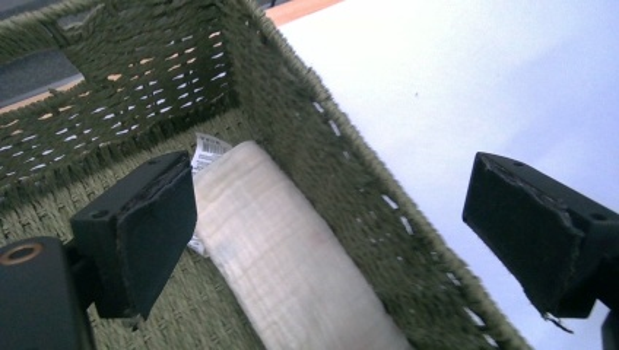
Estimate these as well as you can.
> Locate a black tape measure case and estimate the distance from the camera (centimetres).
The camera can't see the black tape measure case from here.
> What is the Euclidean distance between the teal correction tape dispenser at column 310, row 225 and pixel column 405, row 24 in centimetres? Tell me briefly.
I can't answer that: there isn't a teal correction tape dispenser in the photo.
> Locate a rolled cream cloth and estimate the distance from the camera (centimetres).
column 292, row 279, 19.2 centimeters
